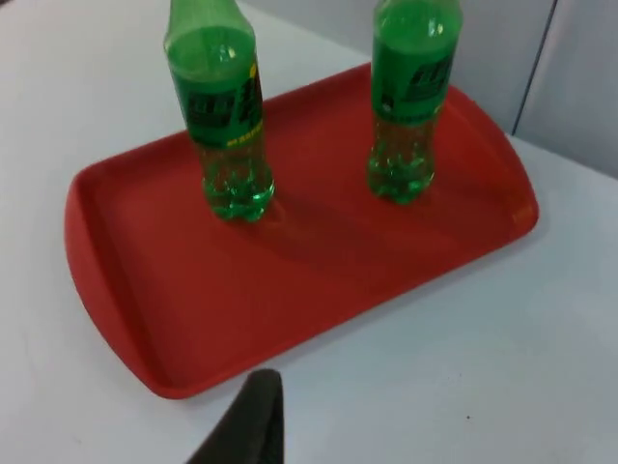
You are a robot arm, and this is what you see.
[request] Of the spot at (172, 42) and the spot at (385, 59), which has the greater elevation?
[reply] the spot at (172, 42)
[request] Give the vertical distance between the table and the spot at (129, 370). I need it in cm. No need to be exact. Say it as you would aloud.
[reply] zero centimetres
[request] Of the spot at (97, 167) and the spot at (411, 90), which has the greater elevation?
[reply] the spot at (411, 90)
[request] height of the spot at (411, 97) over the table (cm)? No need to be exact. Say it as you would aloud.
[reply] twelve centimetres
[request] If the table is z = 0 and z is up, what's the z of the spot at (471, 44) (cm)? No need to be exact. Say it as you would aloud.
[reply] six centimetres
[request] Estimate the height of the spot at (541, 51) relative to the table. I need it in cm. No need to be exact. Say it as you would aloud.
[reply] eight centimetres
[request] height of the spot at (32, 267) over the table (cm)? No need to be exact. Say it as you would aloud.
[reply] zero centimetres
